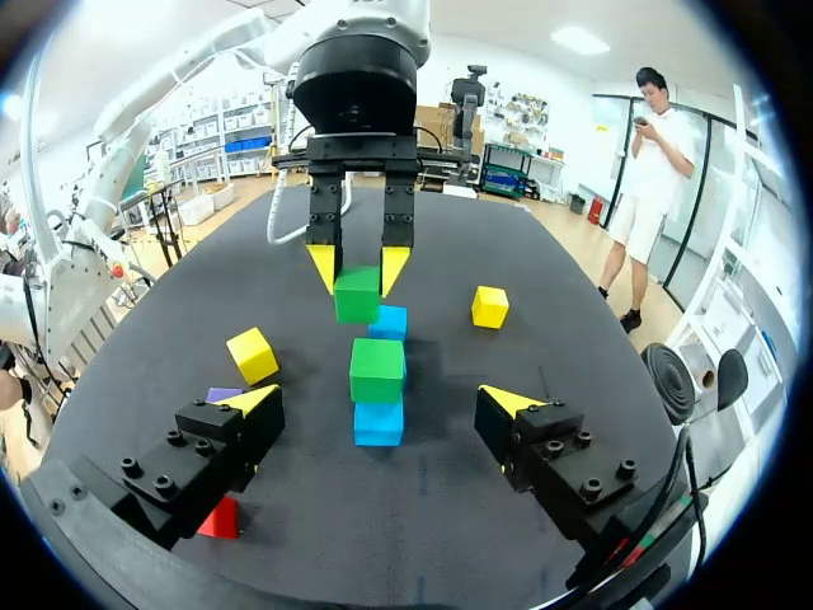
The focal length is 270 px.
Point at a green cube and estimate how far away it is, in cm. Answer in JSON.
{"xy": [376, 361], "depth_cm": 15.2}
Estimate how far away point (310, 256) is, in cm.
35.6
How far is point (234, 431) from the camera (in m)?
0.06
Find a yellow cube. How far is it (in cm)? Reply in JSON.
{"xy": [249, 348], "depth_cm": 18.5}
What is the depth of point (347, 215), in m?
0.48
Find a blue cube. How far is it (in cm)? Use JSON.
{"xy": [379, 422], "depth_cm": 15.1}
